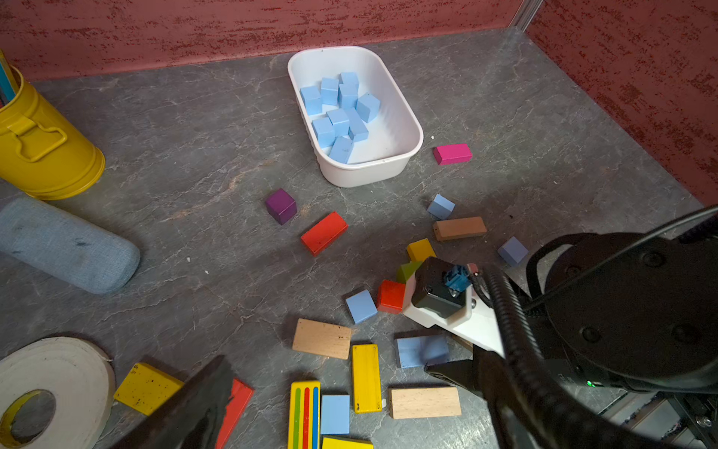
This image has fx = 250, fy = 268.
How far away from the fingertips is the brown block at (460, 227)? (Unit: cm)
Answer: Approx. 31.8 cm
How far do I need to slide sideways to line up with the small blue block at (440, 206)? (Unit: cm)
Answer: Right 12.5 cm
In gripper-forward terms, how far away is the small blue block at (440, 206) from the tips? (Unit: cm)
Answer: Approx. 27.9 cm
